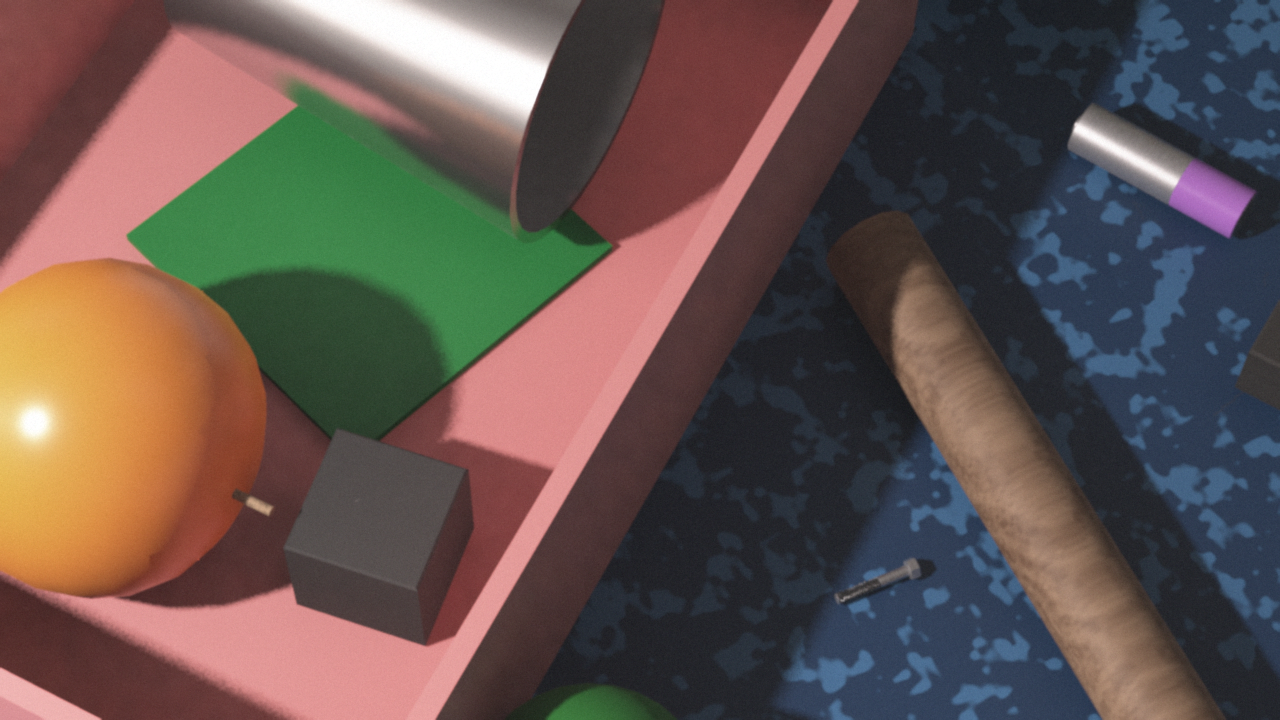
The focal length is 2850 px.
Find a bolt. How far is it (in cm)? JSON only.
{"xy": [881, 581], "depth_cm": 70.4}
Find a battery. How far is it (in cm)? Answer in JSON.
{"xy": [1162, 170], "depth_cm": 75.2}
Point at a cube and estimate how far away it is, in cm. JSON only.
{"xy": [380, 536], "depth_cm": 67.2}
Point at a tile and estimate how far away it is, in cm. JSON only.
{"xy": [355, 272], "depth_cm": 74.3}
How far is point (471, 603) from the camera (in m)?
0.70
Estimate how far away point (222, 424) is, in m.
0.66
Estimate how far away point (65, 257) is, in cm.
74.7
